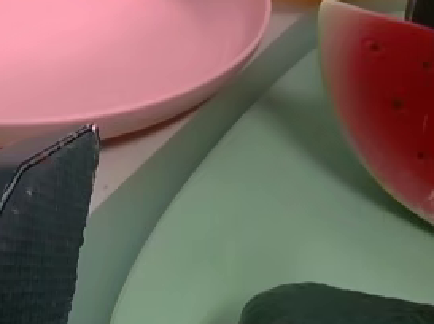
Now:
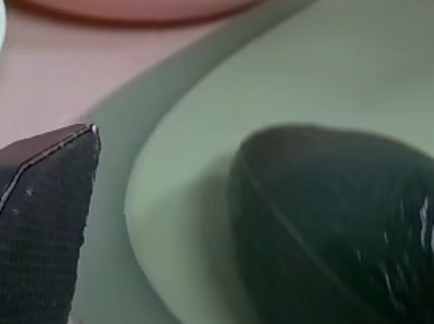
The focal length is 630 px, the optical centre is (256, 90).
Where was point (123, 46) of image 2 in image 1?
hidden
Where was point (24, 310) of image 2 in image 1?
on the gripper
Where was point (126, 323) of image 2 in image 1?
out of view
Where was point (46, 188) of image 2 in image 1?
on the gripper
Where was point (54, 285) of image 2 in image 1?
on the gripper
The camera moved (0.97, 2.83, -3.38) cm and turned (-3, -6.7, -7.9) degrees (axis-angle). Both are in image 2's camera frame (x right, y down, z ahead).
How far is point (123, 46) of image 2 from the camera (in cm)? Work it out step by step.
Match in image 1: hidden, so can't triangulate
Depth by eye ≈ 23.9 cm
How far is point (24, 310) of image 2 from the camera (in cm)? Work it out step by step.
Match in image 1: it moves with the camera, so can't triangulate
Depth by eye ≈ 7.2 cm
